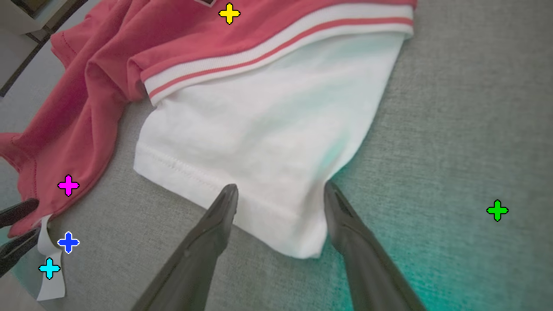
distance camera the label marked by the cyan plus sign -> 158 millimetres
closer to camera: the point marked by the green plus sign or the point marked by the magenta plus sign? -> the point marked by the green plus sign
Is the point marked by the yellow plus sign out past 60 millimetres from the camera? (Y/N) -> Y
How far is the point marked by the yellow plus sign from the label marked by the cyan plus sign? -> 238 millimetres
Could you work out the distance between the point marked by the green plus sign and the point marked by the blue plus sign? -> 262 millimetres
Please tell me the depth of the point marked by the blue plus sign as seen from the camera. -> 158 millimetres
